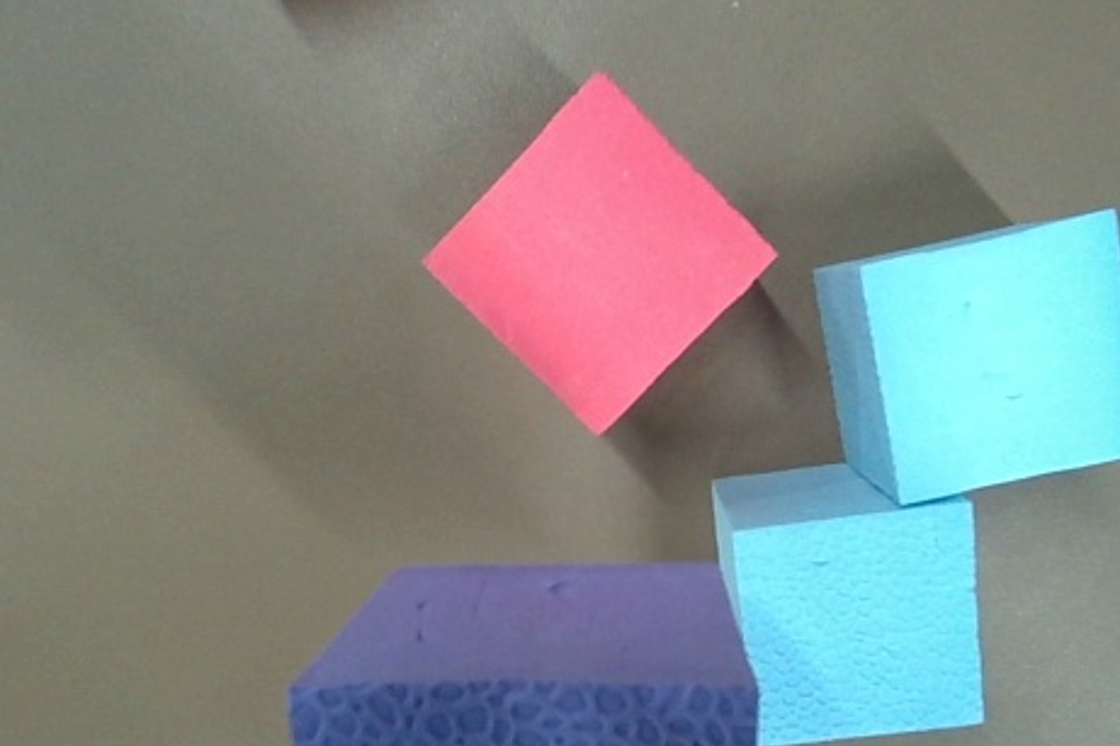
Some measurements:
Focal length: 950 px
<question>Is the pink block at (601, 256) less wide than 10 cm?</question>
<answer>yep</answer>
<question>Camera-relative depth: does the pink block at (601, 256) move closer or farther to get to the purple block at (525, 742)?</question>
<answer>closer</answer>
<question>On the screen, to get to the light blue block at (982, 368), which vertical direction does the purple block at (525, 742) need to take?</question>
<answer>up</answer>
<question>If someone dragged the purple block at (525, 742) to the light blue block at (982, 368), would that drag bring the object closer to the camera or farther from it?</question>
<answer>farther</answer>
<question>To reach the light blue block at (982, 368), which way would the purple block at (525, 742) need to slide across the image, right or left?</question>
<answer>right</answer>
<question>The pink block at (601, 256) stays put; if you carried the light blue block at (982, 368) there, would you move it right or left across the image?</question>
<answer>left</answer>
